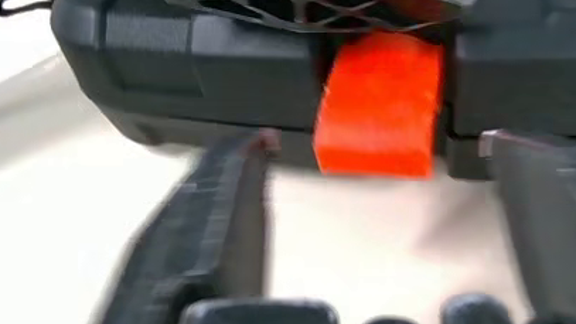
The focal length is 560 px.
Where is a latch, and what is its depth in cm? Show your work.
Pixel: (378, 103)
Edges: (320, 100), (440, 110)
Size in the image = √((440 − 320)² + (110 − 100)²) = 120 px
True size ≈ 3.1 cm
Depth = focal length × true size / size in the image = 560 × 3.1 / 120 = 14.5 cm
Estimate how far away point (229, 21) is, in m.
0.154
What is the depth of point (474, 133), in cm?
15.5
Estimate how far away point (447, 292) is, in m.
0.163
